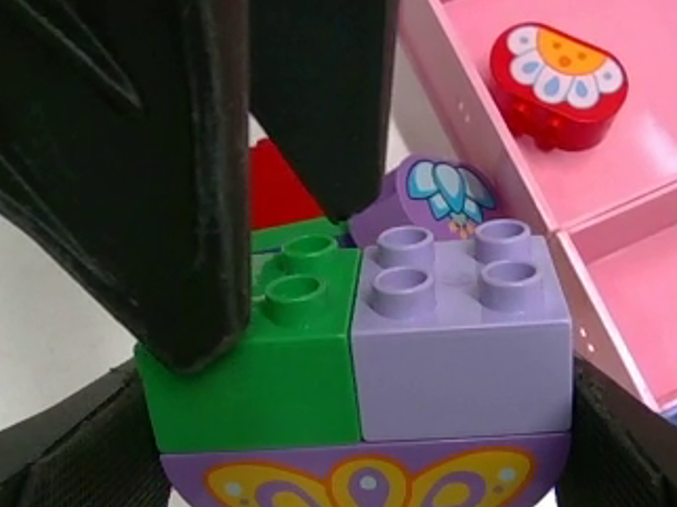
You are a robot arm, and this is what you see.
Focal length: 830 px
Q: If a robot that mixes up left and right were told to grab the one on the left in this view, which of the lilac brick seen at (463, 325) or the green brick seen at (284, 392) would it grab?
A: the lilac brick
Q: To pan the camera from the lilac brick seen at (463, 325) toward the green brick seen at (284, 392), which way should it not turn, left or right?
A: right
